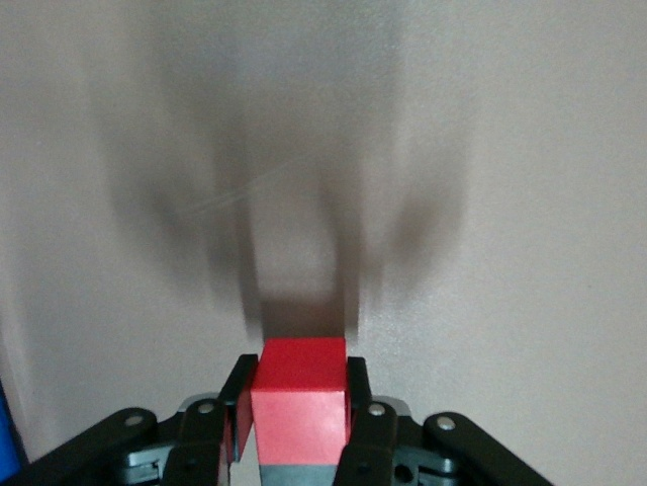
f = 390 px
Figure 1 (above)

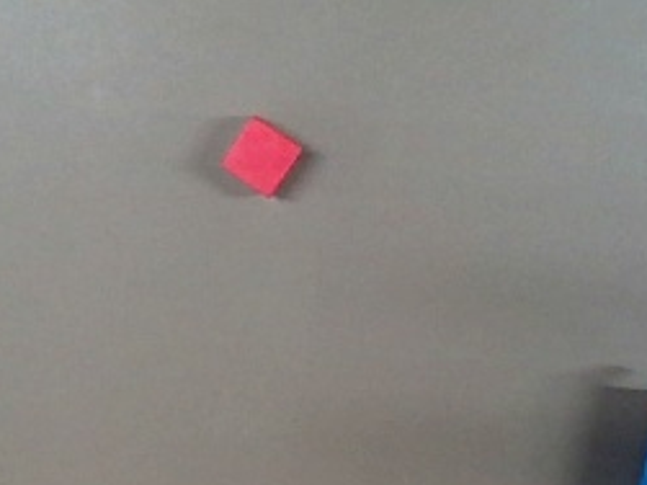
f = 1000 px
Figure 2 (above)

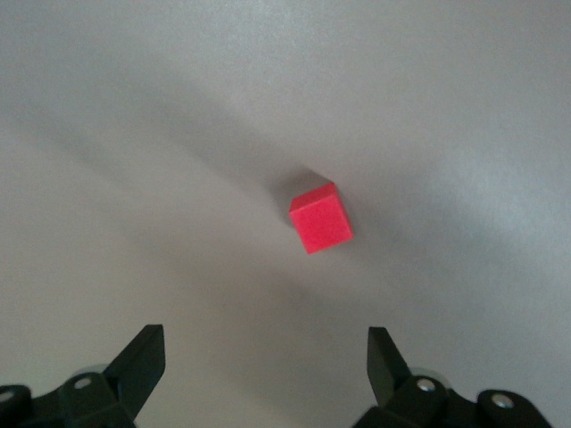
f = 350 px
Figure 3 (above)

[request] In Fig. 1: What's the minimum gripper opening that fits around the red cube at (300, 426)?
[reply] The red cube at (300, 426) measures 1.3 in across.
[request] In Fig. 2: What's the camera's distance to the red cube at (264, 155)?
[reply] Measured from the camera, the red cube at (264, 155) is 22.2 in away.
